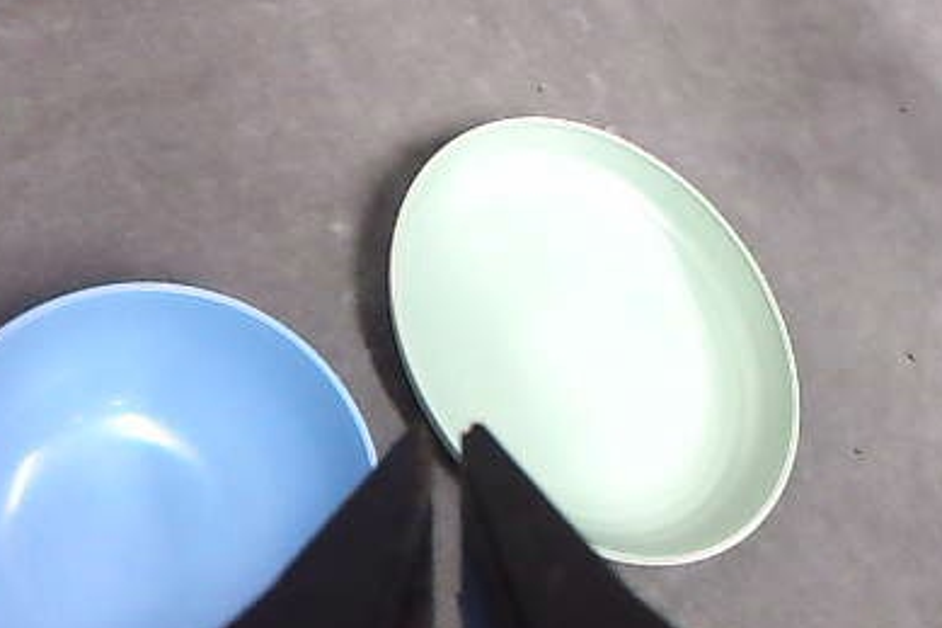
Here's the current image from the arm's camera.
<question>How far would my fingertips travel in a straight line to get to the green plate at (584,314)? Reply in plain English.</question>
<answer>approx 36.5 cm</answer>
<question>Before approaching the blue bowl at (122,466), how far must I move horizontally and vertically to be lined up? Reply in plain English.</question>
<answer>Needs 10.7 cm left and 13.8 cm down to point at the blue bowl at (122,466).</answer>
<question>How far forward is the blue bowl at (122,466), measured from the fingertips along where the gripper points? Reply in plain English.</question>
<answer>I'd say 20.0 cm.</answer>
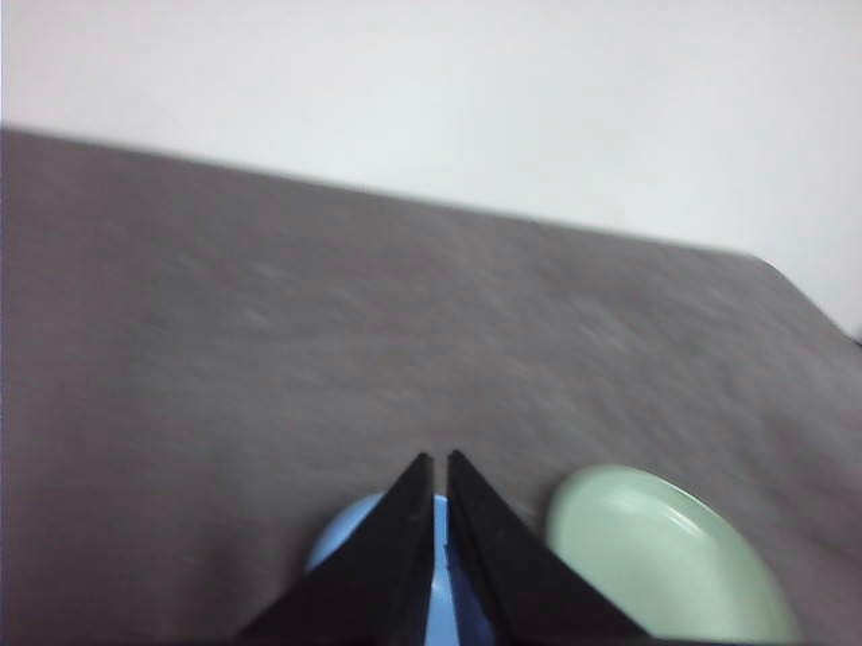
<question>How far would my fingertips travel in a straight line to get to the green plate at (641,539)? Reply in plain English.</question>
<answer>approx 43.0 cm</answer>
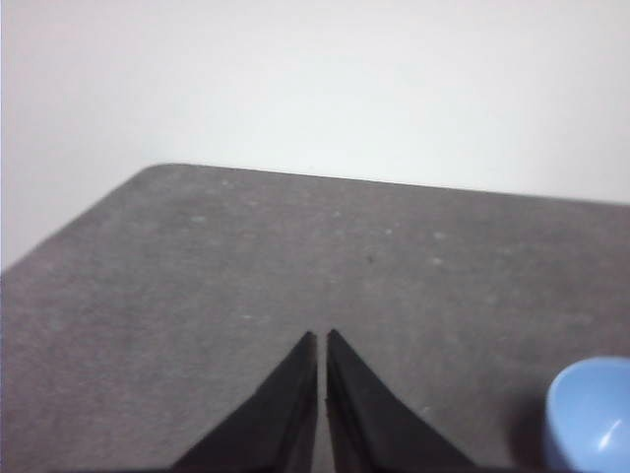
<question>How far would my fingertips travel in a straight line to get to the blue bowl at (587,414)? Reply in plain English.</question>
<answer>approx 23.9 cm</answer>
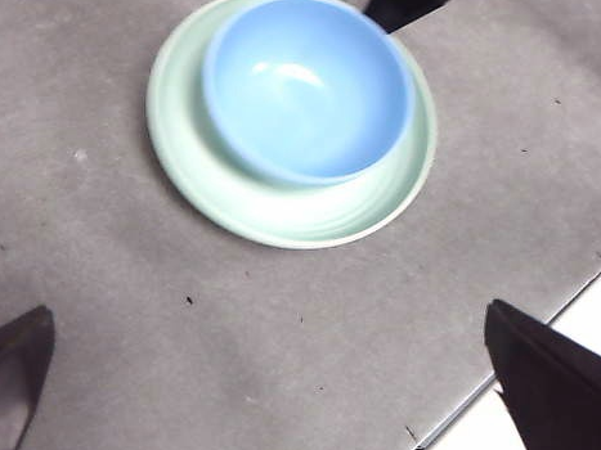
<question>How far would my fingertips travel in a straight line to get to the blue bowl at (309,85)? Reply in plain English.</question>
<answer>approx 36.0 cm</answer>
